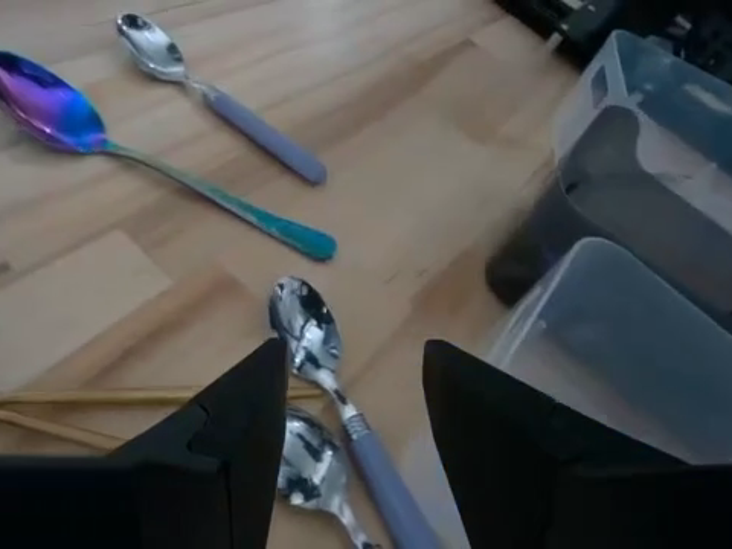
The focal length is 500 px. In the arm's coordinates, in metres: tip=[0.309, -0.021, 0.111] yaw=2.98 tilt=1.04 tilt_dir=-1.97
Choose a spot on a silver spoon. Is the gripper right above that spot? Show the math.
Silver spoon: at (307, 330)
Where the gripper would land: (231, 494)
Offset right in the image ≈ 0.024 m
Offset up in the image ≈ 0.074 m
Image right, in the arm's axes = (cos(yaw), sin(yaw)) = (cos(2.98), sin(2.98)) = (-0.987, 0.161)
Image up, in the arm's axes = (-sin(yaw), cos(yaw)) = (-0.161, -0.987)
Move = offset right × image right + offset up × image up = 0.024 × (-0.987, 0.161) + 0.074 × (-0.161, -0.987) = (-0.036, -0.069) m
Goal = tip + move = (0.309, -0.021) + (-0.036, -0.069) = (0.273, -0.090) m
Length of the move = √((-0.036)² + (-0.069)²) = 0.078 m
Lined up (within 0.02 m)? 0.078 ≥ 0.02, so no
